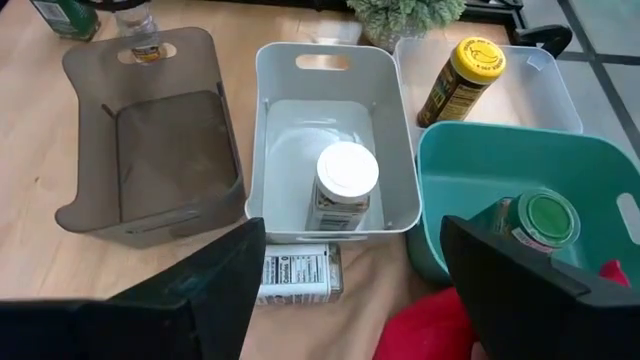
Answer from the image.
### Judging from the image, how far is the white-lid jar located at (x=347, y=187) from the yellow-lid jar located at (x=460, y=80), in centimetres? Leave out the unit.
17.3

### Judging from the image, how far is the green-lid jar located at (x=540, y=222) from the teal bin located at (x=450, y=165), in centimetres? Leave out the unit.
13.3

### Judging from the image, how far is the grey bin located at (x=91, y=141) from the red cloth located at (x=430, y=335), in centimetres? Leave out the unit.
35.5

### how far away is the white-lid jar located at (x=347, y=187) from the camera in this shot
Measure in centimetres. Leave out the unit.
22.8

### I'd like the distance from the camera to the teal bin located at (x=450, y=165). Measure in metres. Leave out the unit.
0.352

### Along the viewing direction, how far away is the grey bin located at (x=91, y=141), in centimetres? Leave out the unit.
31.3

